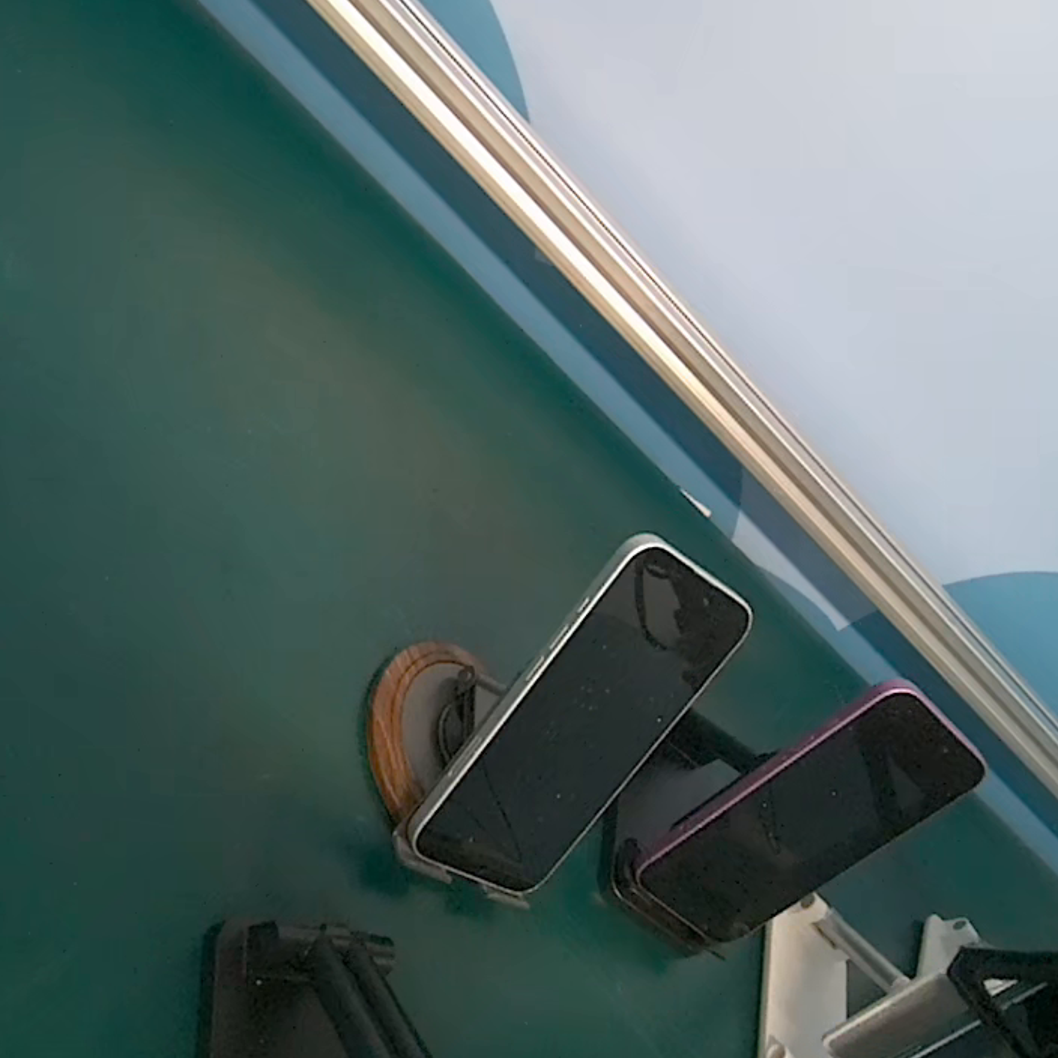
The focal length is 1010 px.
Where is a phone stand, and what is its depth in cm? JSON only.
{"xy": [828, 1042], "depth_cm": 46.5}
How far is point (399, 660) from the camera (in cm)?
41.6
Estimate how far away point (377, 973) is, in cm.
31.9
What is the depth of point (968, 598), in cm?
67.8
